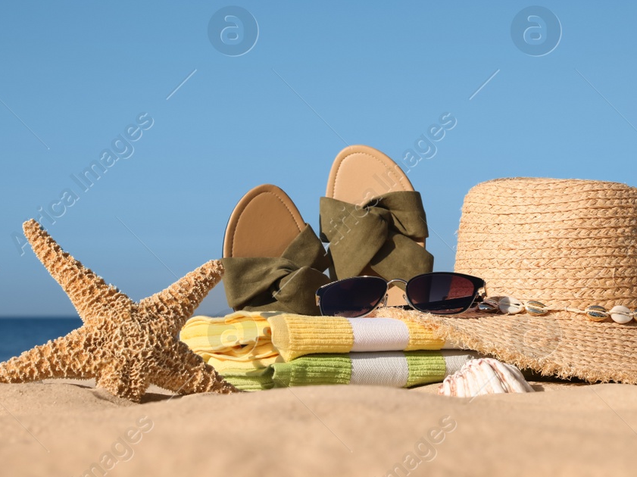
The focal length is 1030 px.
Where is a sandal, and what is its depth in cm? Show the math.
Pixel: (373, 217)
Edges: (348, 148), (391, 294)
Apparent size = √((391 − 348)² + (294 − 148)²) = 152 px
True size ≈ 15.1 cm
Depth = focal length × true size ÷ apparent size = 1030 × 15.1 ÷ 152 = 102.3 cm
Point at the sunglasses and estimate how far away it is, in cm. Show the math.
Pixel: (414, 290)
Edges: (317, 297), (485, 290)
Apparent size = √((485 − 317)² + (297 − 290)²) = 168 px
True size ≈ 14.5 cm
Depth = focal length × true size ÷ apparent size = 1030 × 14.5 ÷ 168 = 88.9 cm
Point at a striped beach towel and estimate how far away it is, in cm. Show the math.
Pixel: (370, 368)
Edges: (235, 385), (475, 358)
Apparent size = √((475 − 235)² + (385 − 358)²) = 242 px
True size ≈ 18.4 cm
Depth = focal length × true size ÷ apparent size = 1030 × 18.4 ÷ 242 = 78.3 cm
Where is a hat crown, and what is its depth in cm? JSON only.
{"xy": [564, 243], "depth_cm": 89.6}
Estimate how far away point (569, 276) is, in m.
0.896
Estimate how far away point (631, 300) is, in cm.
90.6
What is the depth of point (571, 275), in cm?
89.6
